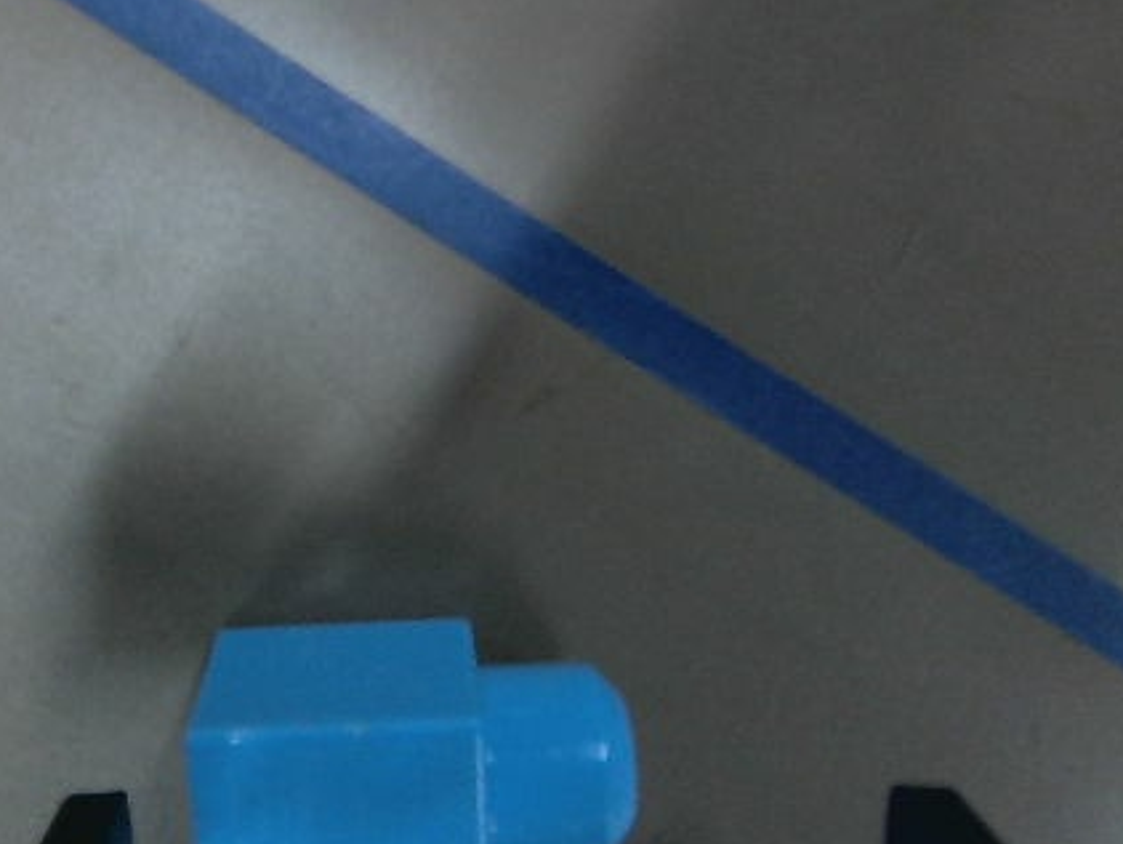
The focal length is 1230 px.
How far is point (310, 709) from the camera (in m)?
0.155
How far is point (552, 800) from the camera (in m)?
0.163
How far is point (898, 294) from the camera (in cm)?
17.4
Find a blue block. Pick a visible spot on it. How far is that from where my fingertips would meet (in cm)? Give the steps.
Where the fingertips would meet: pixel (515, 804), depth: about 16.0 cm
Blue block: pixel (408, 808), depth: about 15.3 cm
Forward = object depth - fingertip depth = 15.3 - 16.0 = -0.7 cm
Right of the fingertips: about -1.4 cm
Down from the fingertips: about -0.2 cm
Total distance = sqrt(forward^2 + right^2 + down^2) = sqrt((-0.7)^2 + (-1.4)^2 + (-0.2)^2) = 1.6 cm
